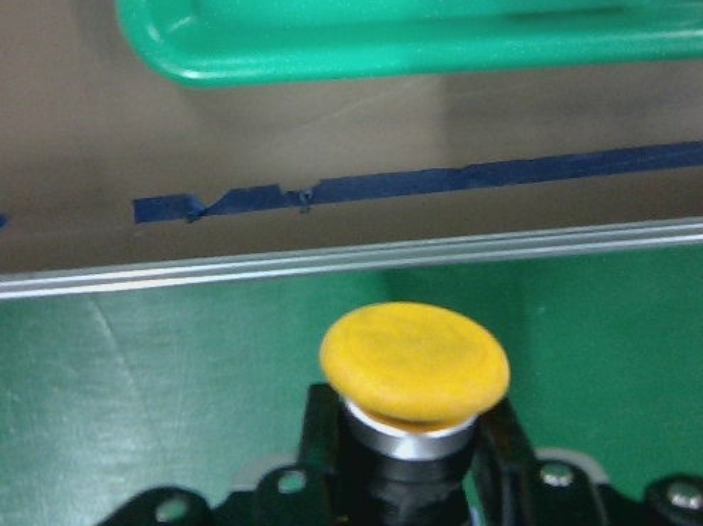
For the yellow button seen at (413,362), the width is 1.6 in.
